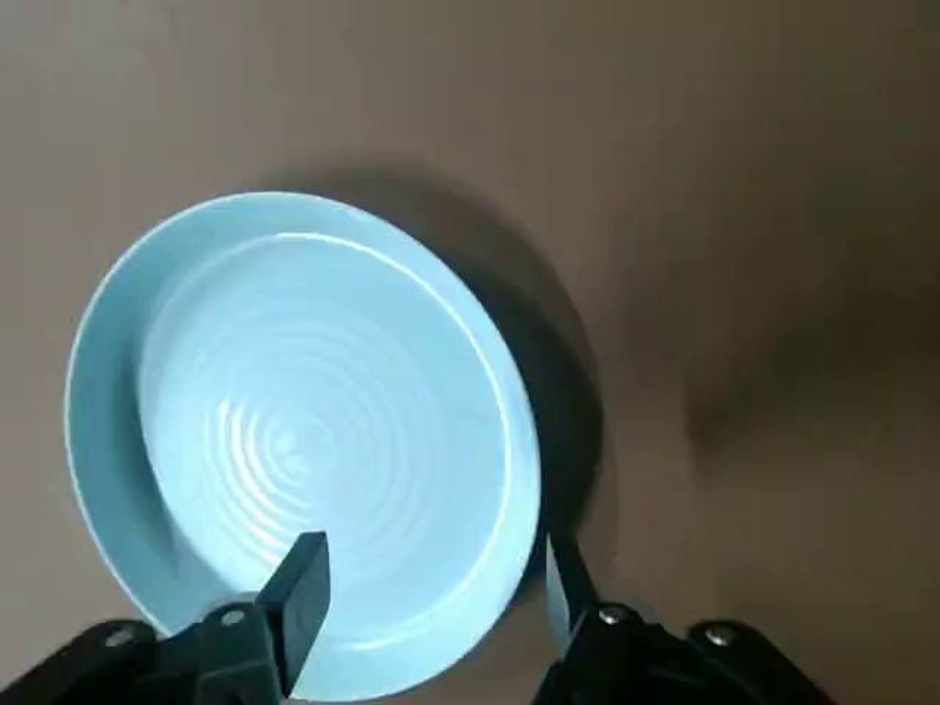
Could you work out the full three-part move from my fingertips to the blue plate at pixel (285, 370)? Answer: left: 5.9 cm, up: 4.3 cm, forward: 5.4 cm
